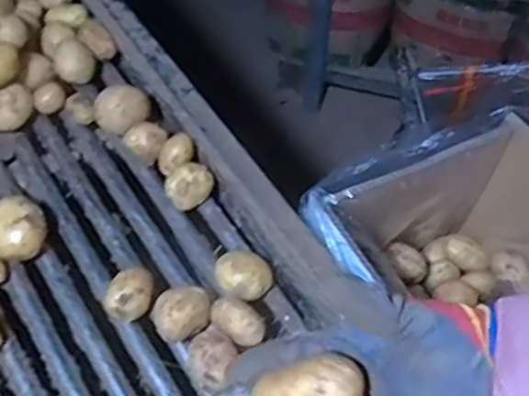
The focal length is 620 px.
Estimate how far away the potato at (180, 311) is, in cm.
54.1
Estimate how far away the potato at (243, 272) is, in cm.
57.4
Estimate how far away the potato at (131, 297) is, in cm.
54.7
